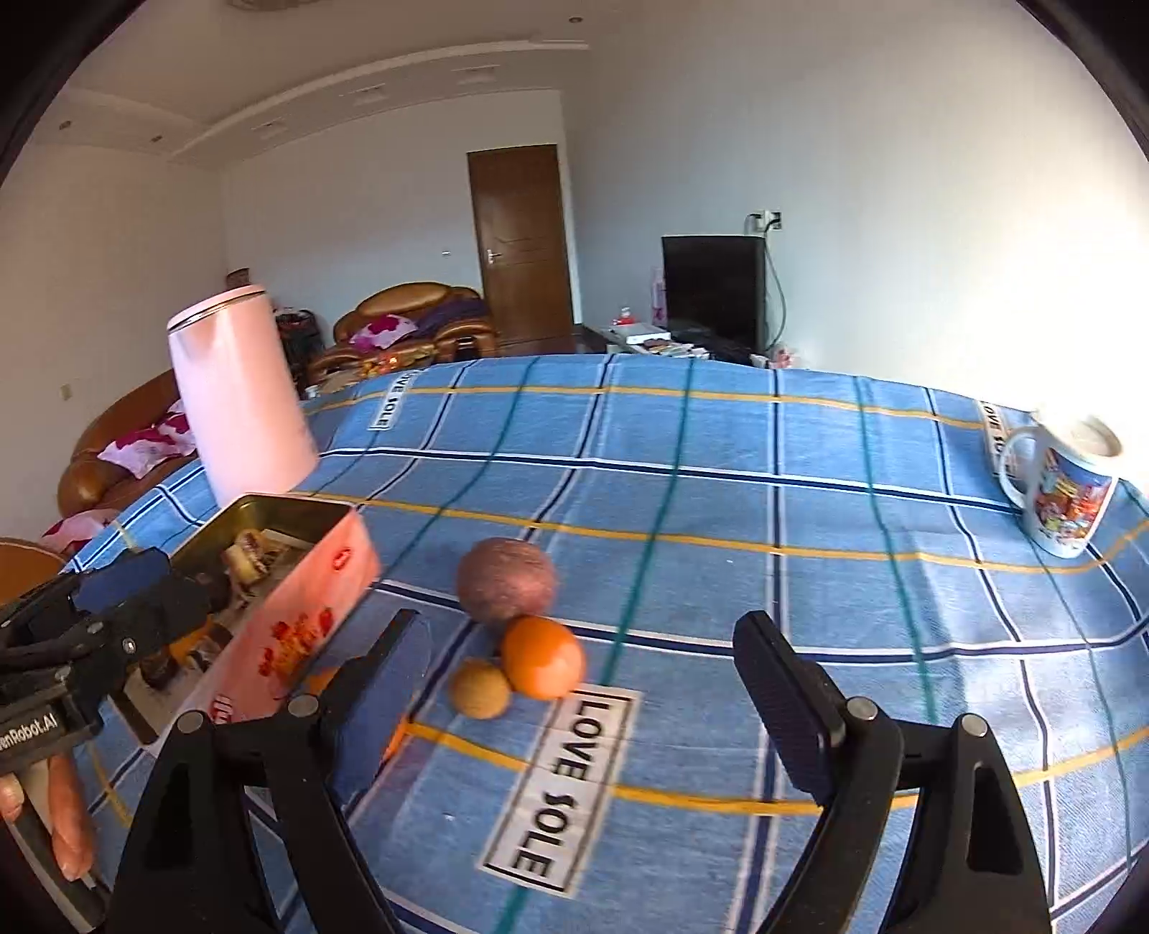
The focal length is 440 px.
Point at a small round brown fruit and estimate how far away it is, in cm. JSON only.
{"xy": [508, 578], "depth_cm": 19.9}
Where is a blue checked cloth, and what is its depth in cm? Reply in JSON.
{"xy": [684, 494], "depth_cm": 30.8}
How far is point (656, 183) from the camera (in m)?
2.049
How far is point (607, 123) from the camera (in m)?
2.330
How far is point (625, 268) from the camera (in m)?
2.866
